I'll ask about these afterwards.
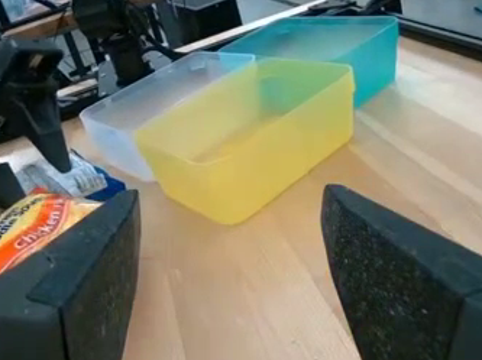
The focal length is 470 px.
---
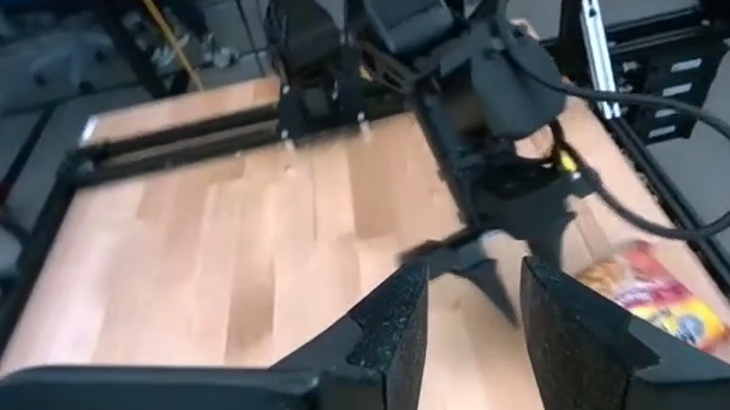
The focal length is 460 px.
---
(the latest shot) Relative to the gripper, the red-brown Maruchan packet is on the right.
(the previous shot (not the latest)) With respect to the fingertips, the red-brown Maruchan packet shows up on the left side of the frame.
